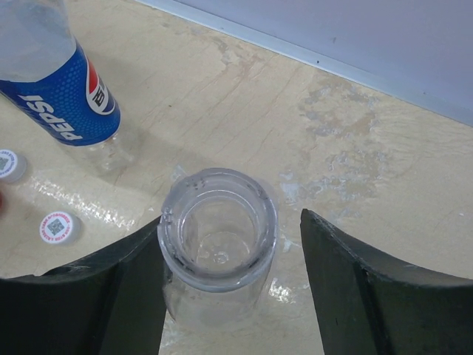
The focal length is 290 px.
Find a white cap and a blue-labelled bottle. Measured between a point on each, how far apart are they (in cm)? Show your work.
White cap: at (60, 228), depth ≈ 25.1 cm
Blue-labelled bottle: at (49, 79), depth ≈ 15.3 cm
Difference in the image plane ≈ 11.1 cm
Depth difference = 25.1 - 15.3 = 9.8 cm
Distance = sqrt(difference in the image plane^2 + depth difference^2) = sqrt(11.1^2 + 9.8^2) = 14.8 cm
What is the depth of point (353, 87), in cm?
32.9
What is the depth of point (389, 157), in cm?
30.4
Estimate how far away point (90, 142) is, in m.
0.216
